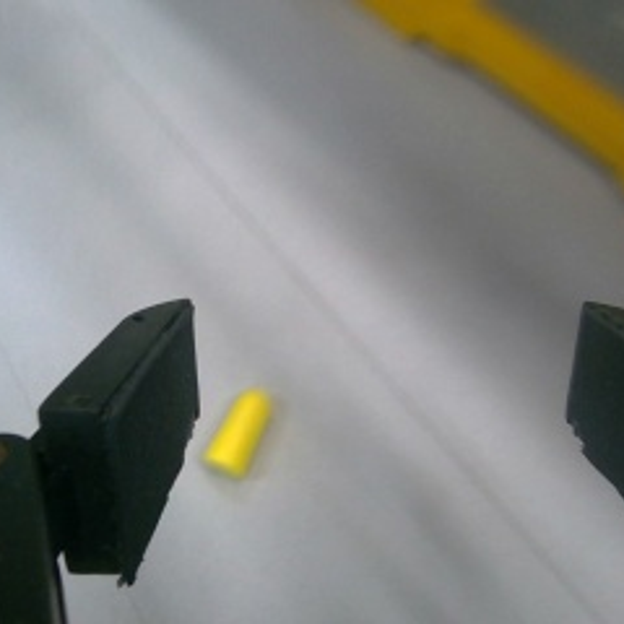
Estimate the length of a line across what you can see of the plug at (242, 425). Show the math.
Real size ≈ 2.5 cm
Opposite edges: (222, 471), (259, 388)
Size in the image = √((259 - 222)² + (471 - 388)²) = 91 px
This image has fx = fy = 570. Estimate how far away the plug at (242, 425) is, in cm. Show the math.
Distance from the camera = focal length · real size / size in the image = 570 · 2.5 / 91 = 15.7 cm
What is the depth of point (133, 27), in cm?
26.3
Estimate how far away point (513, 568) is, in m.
0.148
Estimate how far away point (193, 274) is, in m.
0.196
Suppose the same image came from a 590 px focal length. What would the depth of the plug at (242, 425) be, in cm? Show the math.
Distance from the camera = focal length · real size / size in the image = 590 · 2.5 / 91 = 16.2 cm
